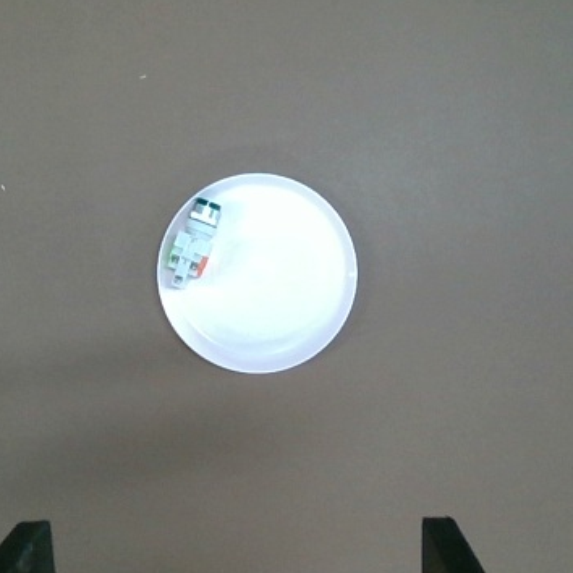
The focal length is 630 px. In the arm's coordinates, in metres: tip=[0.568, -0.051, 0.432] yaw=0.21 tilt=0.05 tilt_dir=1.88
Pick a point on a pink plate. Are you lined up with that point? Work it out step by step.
Pink plate: at (293, 332)
Where the gripper would land: (266, 337)
Offset right in the image ≈ 0.026 m
Offset up in the image ≈ 0.004 m
Image right, in the arm's axes = (cos(yaw), sin(yaw)) = (cos(0.21), sin(0.21)) = (0.978, 0.208)
Image up, in the arm's axes = (-sin(yaw), cos(yaw)) = (-0.208, 0.978)
Move = offset right × image right + offset up × image up = 0.026 × (0.978, 0.208) + 0.004 × (-0.208, 0.978) = (0.025, 0.009) m
New position = tip + move = (0.568, -0.051) + (0.025, 0.009) = (0.593, -0.042) m
Length of the move = √(0.025² + 0.009²) = 0.027 m
Lined up (within 0.02 m)? 0.027 ≥ 0.02, so no
